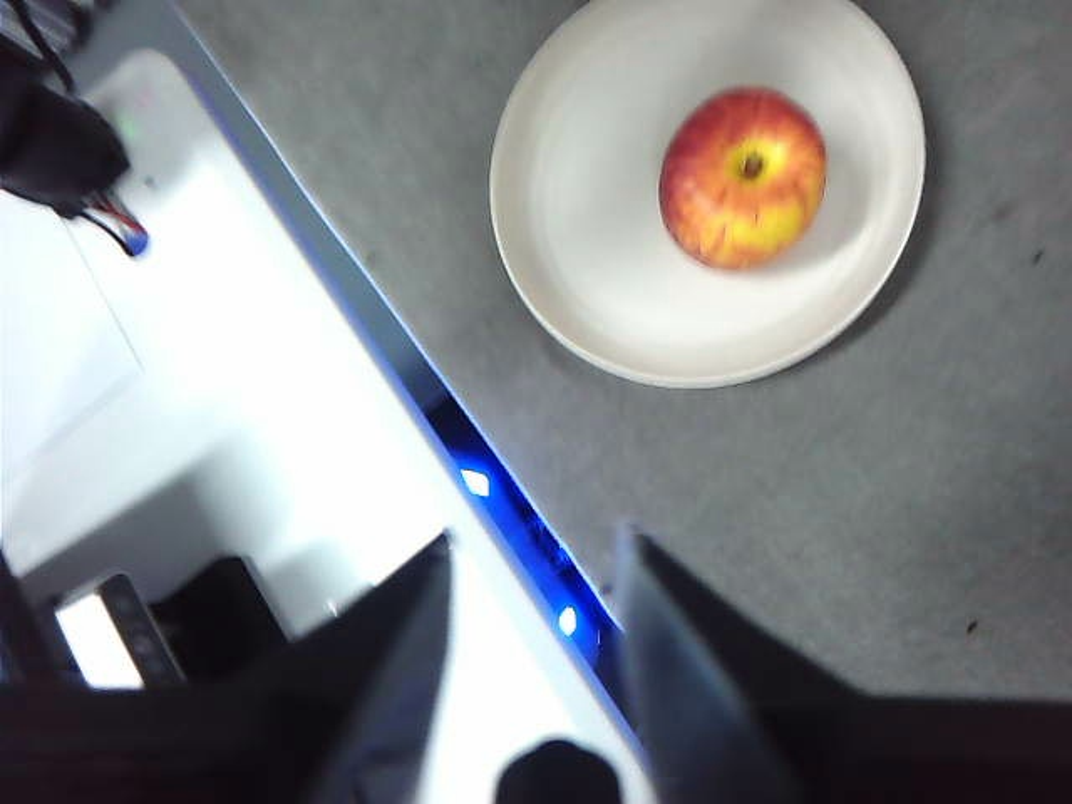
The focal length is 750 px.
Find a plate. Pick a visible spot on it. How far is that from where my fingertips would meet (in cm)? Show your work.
Where the fingertips would meet: at (548, 545), depth ≈ 13.4 cm
Plate: at (597, 104), depth ≈ 39.7 cm
Forward = object depth − fingertip depth = 39.7 − 13.4 = 26.3 cm
Right of the fingertips ≈ 2.5 cm
Down from the fingertips ≈ -18.1 cm
Total distance = √(forward² + right² + down²) = √(26.3² + 2.5² + (-18.1)²) = 32.0 cm
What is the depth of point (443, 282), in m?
0.412
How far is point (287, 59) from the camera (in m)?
0.449
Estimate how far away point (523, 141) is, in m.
0.392
